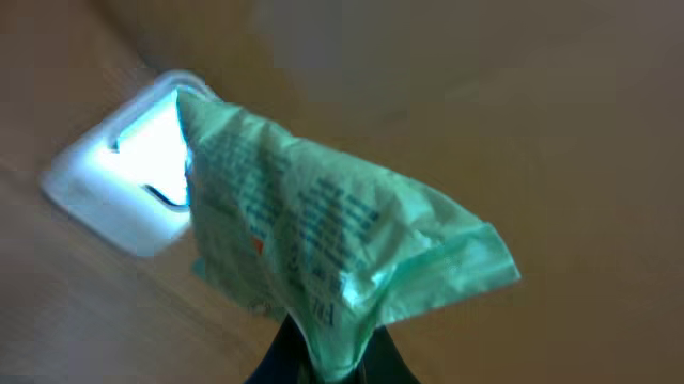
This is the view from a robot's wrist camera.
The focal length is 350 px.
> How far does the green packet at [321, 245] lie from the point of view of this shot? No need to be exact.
The green packet at [321, 245] sits about 3 in away.
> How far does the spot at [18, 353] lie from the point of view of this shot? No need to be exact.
The spot at [18, 353] sits about 9 in away.
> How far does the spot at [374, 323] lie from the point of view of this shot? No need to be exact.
The spot at [374, 323] sits about 3 in away.
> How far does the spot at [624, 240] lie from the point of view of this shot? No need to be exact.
The spot at [624, 240] sits about 14 in away.
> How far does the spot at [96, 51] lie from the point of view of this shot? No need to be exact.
The spot at [96, 51] sits about 14 in away.
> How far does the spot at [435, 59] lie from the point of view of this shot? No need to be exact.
The spot at [435, 59] sits about 12 in away.
